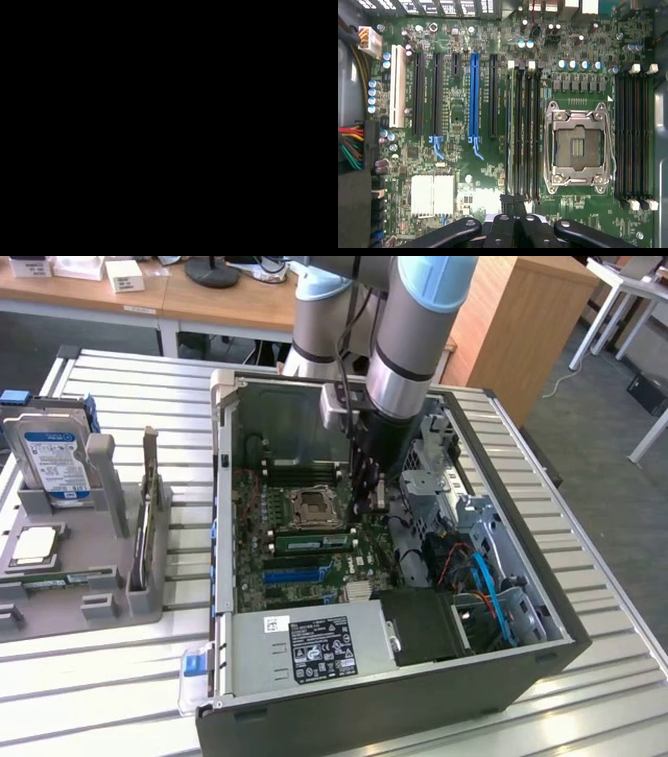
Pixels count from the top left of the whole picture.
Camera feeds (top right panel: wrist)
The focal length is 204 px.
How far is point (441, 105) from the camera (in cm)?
22.4
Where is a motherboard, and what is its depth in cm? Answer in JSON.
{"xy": [467, 171], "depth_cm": 22.4}
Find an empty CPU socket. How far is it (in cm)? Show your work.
Location: (577, 150)
Opposite edges: (578, 110), (578, 185)
Span in pixels = 185 − 110 = 75 px
True span ≈ 8.4 cm
Distance from the camera = focal length × true span / span in pixels = 204 × 8.4 / 75 = 22.8 cm
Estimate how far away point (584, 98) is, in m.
0.23
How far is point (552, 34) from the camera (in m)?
0.23
